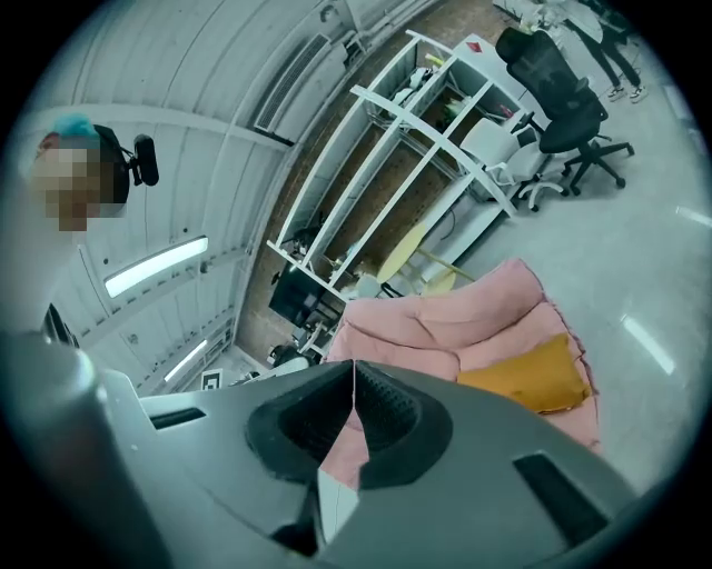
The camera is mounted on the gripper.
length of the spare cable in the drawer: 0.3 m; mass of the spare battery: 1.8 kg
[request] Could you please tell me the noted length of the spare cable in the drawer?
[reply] 0.3 m
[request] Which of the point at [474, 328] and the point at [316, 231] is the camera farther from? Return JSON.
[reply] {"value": "point at [316, 231]"}
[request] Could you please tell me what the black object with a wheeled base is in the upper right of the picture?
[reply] An office chair.
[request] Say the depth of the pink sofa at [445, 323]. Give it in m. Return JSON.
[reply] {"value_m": 0.53}
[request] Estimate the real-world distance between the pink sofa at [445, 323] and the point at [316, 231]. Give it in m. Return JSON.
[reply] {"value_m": 1.81}
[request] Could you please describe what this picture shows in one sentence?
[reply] A tilted fisheye view from a gripper shows a bright indoor workspace with soft pink seating and a mustard-yellow cushion, a white shelving unit, an office chair, and people near the edges.
